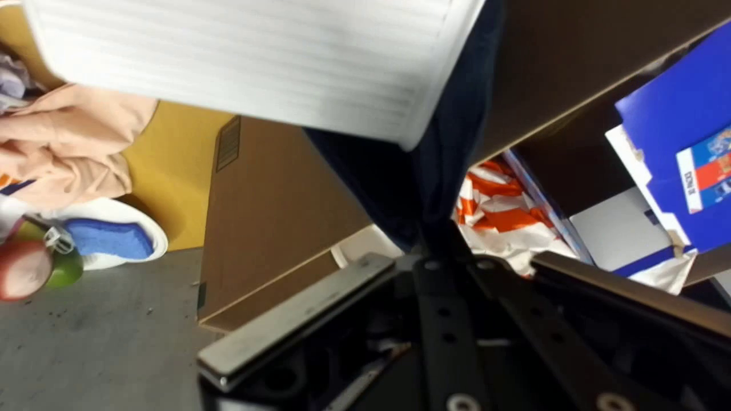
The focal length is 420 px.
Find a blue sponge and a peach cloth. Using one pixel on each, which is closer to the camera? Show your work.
Blue sponge: at (105, 237), depth: about 60.7 cm
Peach cloth: at (67, 135), depth: about 45.0 cm
Depths: 45.0 < 60.7
Answer: peach cloth
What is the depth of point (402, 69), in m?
0.171
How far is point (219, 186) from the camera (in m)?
0.450
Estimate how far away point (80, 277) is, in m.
0.678
